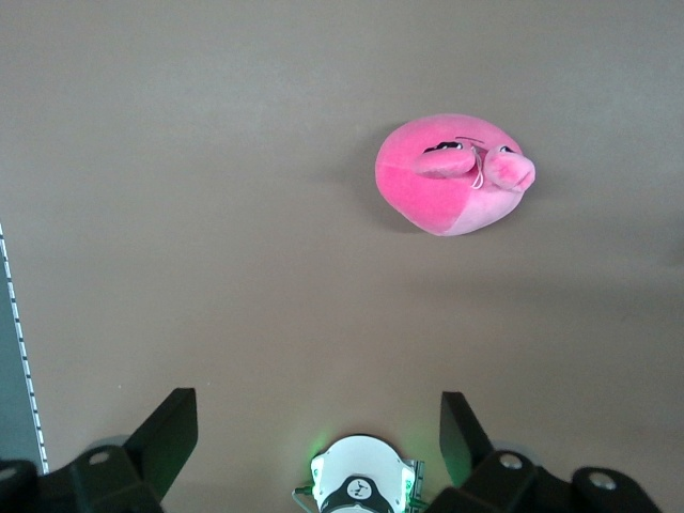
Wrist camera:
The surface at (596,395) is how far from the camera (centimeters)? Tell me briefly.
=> The estimated depth of the surface at (596,395) from the camera is 63.2 cm.
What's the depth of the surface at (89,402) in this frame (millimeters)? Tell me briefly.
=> The distance from the camera to the surface at (89,402) is 768 mm.
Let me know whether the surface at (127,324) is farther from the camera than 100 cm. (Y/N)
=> N
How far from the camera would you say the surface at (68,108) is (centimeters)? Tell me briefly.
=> Seen from the camera, the surface at (68,108) lies at a depth of 62.3 cm.
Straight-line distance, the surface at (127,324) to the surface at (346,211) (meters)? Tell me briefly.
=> The real-world distance between the surface at (127,324) and the surface at (346,211) is approximately 0.432 m.
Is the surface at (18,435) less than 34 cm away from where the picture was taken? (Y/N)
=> N
